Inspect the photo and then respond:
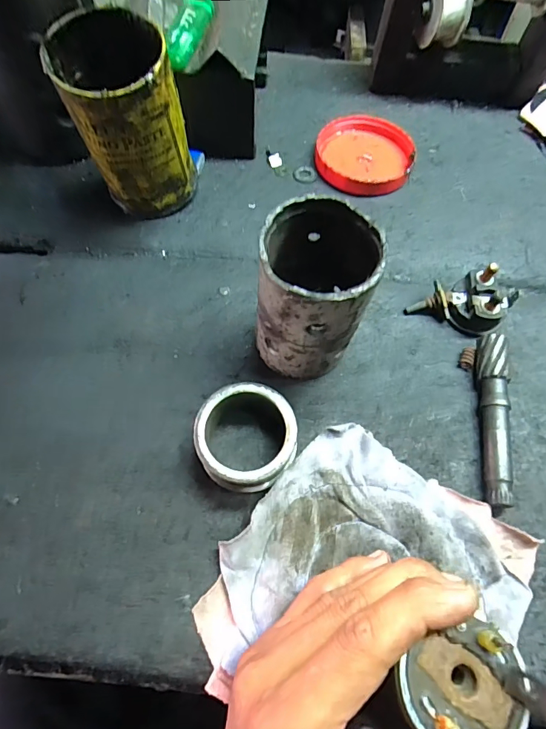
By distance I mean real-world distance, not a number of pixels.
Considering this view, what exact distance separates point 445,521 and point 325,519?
75 mm

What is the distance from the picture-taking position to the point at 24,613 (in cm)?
23.5

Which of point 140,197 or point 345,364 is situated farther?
point 140,197

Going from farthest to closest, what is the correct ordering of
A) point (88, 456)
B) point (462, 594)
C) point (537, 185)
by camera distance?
point (537, 185) → point (88, 456) → point (462, 594)

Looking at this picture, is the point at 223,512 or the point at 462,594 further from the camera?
the point at 223,512

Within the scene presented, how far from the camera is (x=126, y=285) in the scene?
334 millimetres

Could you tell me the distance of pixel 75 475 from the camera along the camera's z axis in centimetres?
27.2

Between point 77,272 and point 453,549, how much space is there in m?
0.334

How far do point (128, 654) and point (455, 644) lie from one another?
171 millimetres

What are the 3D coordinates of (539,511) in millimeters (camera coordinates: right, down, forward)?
(170, 94, 264)

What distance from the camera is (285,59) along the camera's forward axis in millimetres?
460

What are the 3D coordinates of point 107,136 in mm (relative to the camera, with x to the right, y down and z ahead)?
(-108, -149, 280)

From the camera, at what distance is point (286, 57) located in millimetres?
462

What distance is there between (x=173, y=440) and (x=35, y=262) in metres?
0.192

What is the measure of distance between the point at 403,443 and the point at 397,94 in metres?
0.375

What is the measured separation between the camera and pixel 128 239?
1.165ft

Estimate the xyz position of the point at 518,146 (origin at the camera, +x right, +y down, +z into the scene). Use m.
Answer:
(0.246, -0.218, 0.423)

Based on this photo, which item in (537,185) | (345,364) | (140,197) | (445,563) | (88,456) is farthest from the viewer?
(537,185)

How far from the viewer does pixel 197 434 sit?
250mm

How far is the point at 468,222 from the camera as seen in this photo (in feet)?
1.215

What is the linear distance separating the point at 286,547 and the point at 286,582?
0.018 m

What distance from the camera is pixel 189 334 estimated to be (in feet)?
1.033
